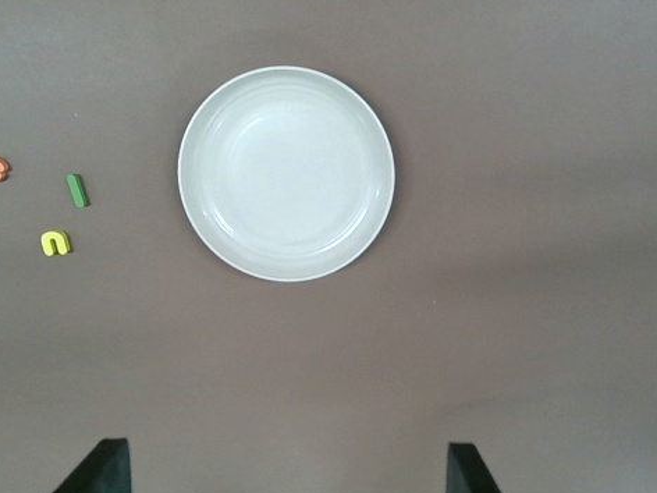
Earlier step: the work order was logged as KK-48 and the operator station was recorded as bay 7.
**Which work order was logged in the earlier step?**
Work order KK-48

**Tell me the depth offset from the surface at <209, 99> to the surface at <608, 431>. [inches]**
about 4.9 inches

**i need the depth for the beige plate @ <286, 171>
[inches]**
about 20.3 inches

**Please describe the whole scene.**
A plain, empty white plate sits on a brownish-grey surface. To its left are a few small colourful pieces, one of them cut off by the edge of the photo. Two dark gripper tips show along the bottom edge.

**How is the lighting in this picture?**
The lighting is soft and fairly even, with faint shadows and a light sheen on the surface.

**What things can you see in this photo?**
A round white plate, a green piece, a yellow n-shaped piece, part of an orange piece, and two dark gripper tips.

